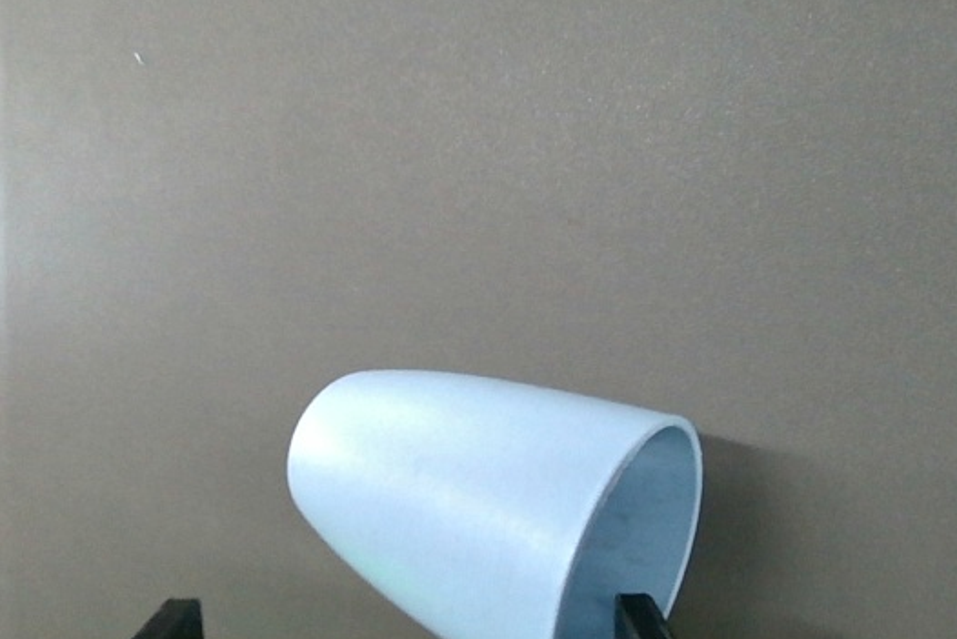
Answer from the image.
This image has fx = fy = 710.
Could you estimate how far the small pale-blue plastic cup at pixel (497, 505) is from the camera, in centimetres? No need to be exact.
14 cm
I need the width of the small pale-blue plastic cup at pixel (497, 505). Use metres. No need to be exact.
0.06 m
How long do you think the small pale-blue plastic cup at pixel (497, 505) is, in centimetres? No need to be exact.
11 cm
